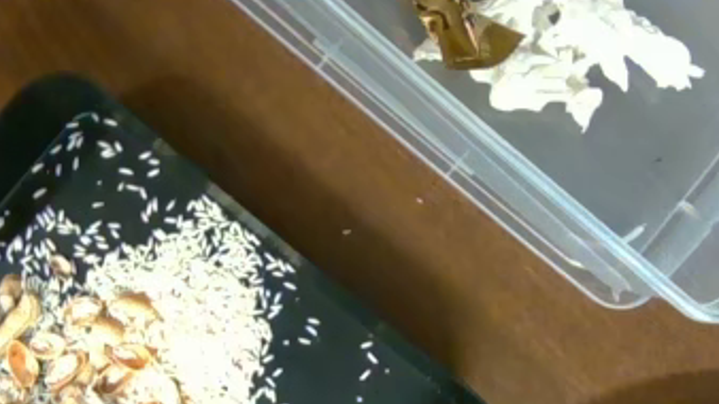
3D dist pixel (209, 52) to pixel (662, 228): 24.8cm
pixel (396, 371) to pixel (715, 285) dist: 15.1cm
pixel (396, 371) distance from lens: 34.1cm
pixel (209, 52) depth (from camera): 35.8cm
